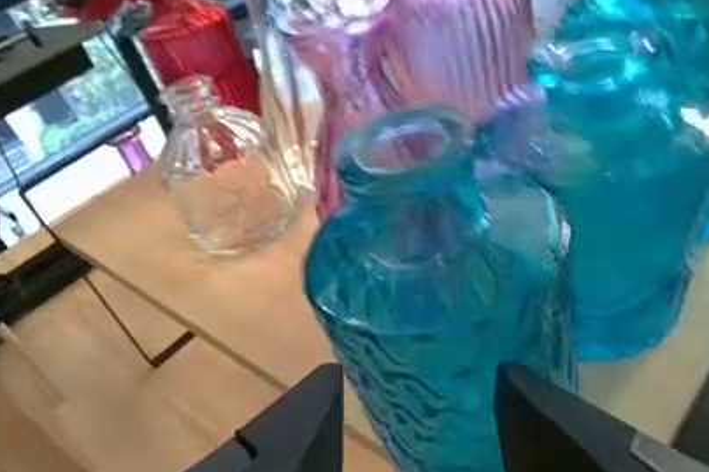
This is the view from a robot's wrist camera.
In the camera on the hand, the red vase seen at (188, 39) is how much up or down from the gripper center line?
7.7 centimeters up
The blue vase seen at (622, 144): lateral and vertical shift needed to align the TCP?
5.0 centimeters right, 4.0 centimeters up
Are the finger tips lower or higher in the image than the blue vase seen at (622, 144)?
lower
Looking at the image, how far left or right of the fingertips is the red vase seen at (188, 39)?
12.3 centimeters left
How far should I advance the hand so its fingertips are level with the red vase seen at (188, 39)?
roughly 28.5 centimeters
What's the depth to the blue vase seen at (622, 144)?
roughly 13.7 centimeters
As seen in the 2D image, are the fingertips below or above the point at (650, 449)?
above
